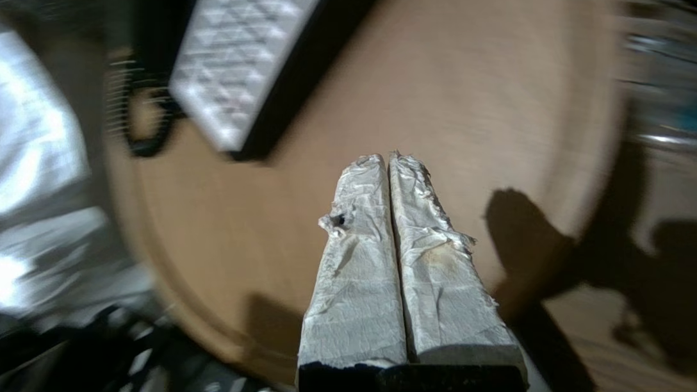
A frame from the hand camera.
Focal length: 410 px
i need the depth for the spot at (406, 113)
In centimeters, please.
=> 25.0
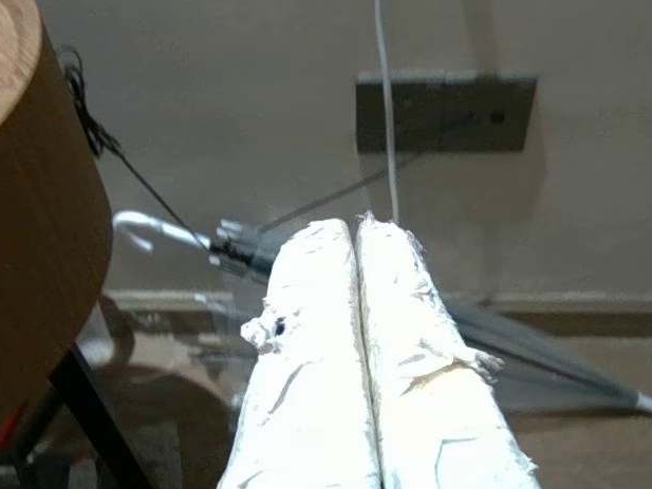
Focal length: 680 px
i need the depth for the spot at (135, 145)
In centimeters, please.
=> 74.6
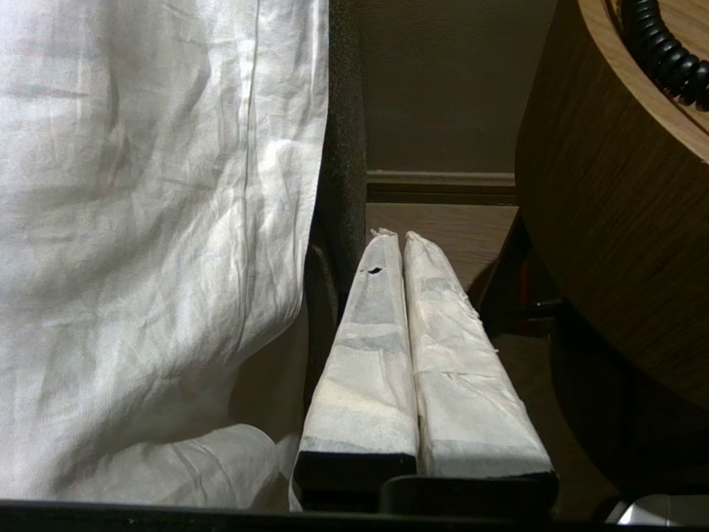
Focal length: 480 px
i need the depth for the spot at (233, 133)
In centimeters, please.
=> 22.3
